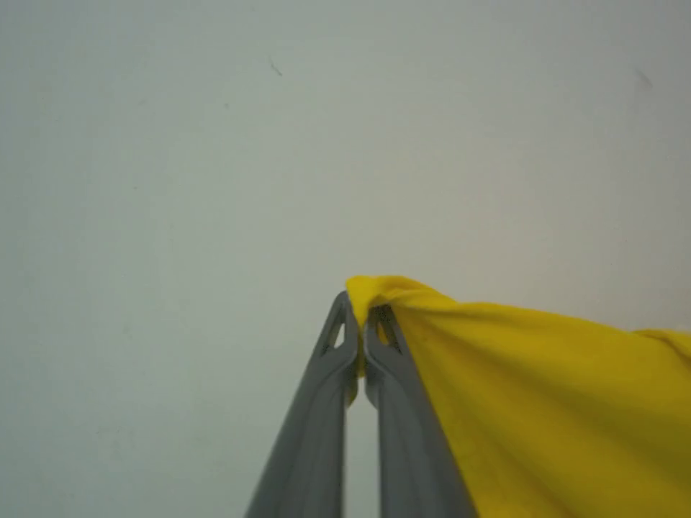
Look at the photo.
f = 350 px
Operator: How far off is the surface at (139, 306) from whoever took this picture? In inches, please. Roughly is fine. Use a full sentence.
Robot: In this image, the depth of the surface at (139, 306) is roughly 10 inches.
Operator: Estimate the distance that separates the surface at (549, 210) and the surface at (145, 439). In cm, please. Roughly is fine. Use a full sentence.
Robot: The Euclidean distance from the surface at (549, 210) to the surface at (145, 439) measures 33 centimeters.
